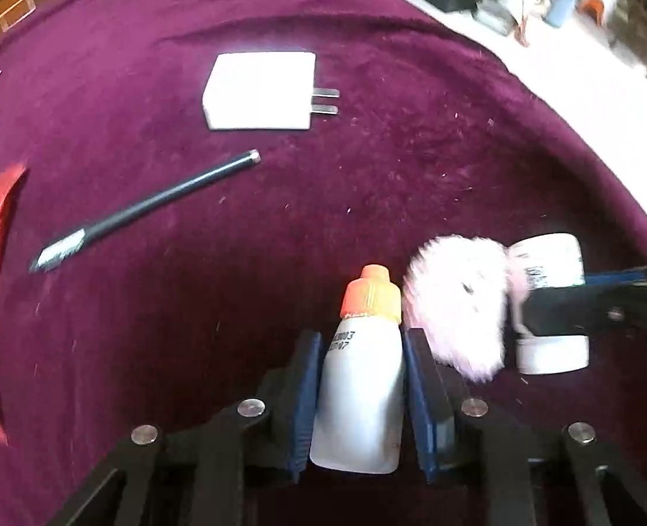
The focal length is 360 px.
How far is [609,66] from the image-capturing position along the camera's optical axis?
1.592 m

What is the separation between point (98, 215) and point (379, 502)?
0.196 m

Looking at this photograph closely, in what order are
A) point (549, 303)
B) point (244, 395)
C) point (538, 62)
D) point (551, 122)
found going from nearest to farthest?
point (549, 303) < point (244, 395) < point (551, 122) < point (538, 62)

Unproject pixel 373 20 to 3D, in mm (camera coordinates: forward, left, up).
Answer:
(239, -35, 193)

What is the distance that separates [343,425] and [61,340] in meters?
0.146

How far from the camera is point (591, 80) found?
1.467 m

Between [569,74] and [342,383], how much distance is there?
7.186 feet

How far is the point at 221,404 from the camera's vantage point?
138mm

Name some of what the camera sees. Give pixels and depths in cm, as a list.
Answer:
- orange cap [372,298]: 11.7 cm
- pink fluffy pom-pom [458,305]: 12.5 cm
- purple cloth [175,10]: 24.6 cm
- pill bottle [548,267]: 12.5 cm
- white charger plug [261,97]: 17.3 cm
- black pen [145,209]: 16.8 cm

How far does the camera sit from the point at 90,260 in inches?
6.25

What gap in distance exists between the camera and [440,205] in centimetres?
17.7

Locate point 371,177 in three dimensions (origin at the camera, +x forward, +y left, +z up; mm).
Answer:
(181, -24, 44)

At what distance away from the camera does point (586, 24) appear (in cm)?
181.4

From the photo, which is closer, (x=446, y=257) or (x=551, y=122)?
(x=446, y=257)

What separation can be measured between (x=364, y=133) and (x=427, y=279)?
104 mm

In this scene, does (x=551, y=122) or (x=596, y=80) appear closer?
(x=551, y=122)

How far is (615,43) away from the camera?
177.6 cm

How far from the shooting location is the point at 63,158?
0.600 feet
